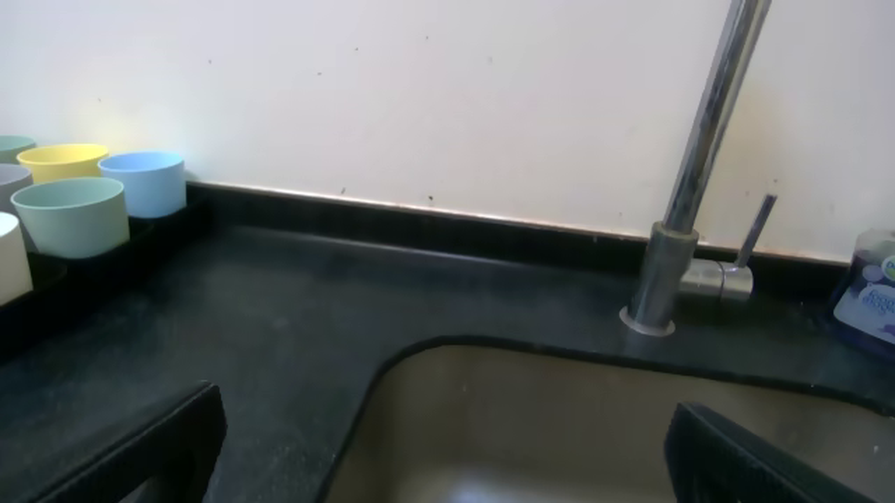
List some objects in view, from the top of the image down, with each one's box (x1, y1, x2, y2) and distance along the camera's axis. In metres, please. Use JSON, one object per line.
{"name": "metal faucet", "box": [620, 0, 776, 335], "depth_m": 0.361}
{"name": "yellow cup", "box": [17, 144, 108, 184], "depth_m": 0.446}
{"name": "blue cup", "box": [99, 151, 186, 218], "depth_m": 0.447}
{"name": "green cup", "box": [11, 177, 130, 258], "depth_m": 0.358}
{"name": "black tray", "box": [0, 191, 211, 360], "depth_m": 0.347}
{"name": "dish soap bottle", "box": [829, 229, 895, 359], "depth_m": 0.387}
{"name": "sink", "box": [323, 345, 895, 503], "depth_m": 0.308}

